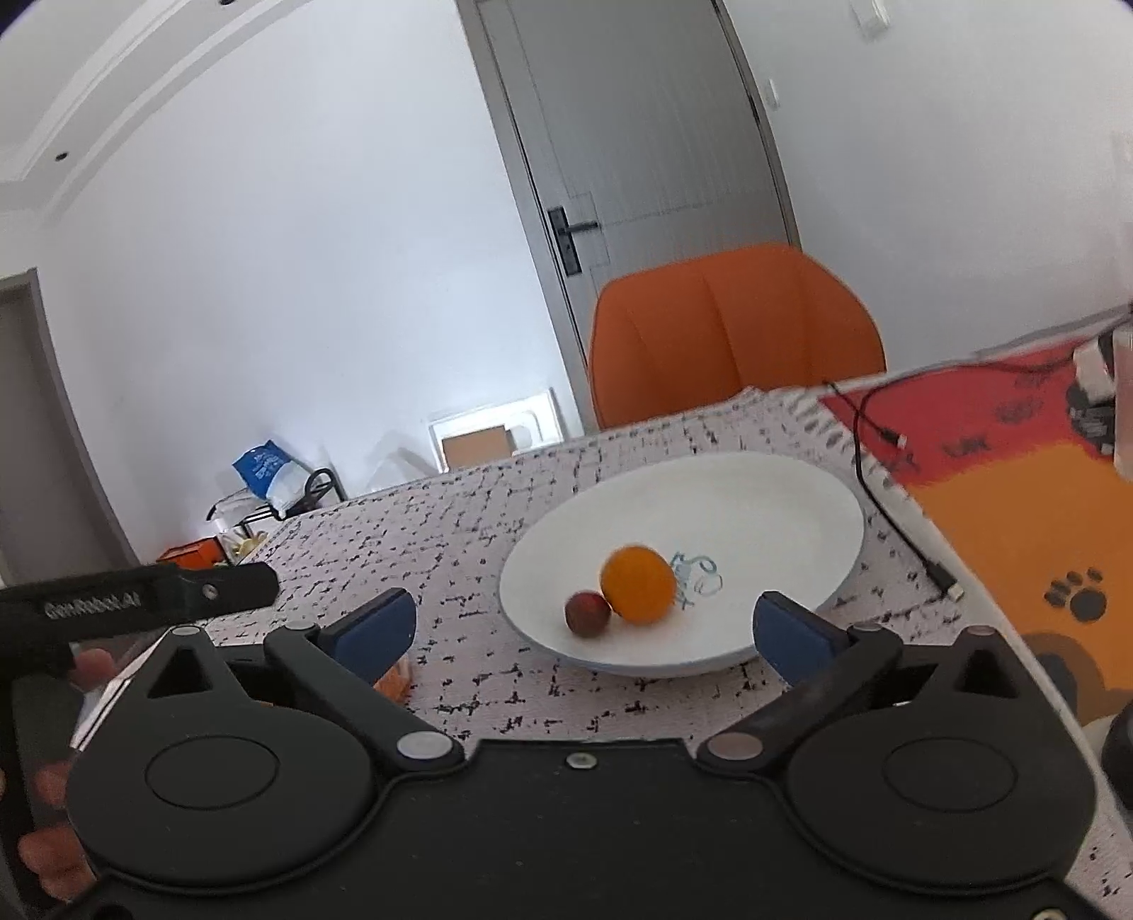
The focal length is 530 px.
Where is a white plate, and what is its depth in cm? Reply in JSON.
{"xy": [779, 495], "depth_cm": 31.7}
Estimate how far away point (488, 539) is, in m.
0.420
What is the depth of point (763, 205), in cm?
153.8
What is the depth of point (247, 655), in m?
0.077
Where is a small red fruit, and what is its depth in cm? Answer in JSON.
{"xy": [588, 615], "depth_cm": 26.6}
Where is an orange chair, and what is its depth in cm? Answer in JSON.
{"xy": [736, 332], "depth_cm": 81.3}
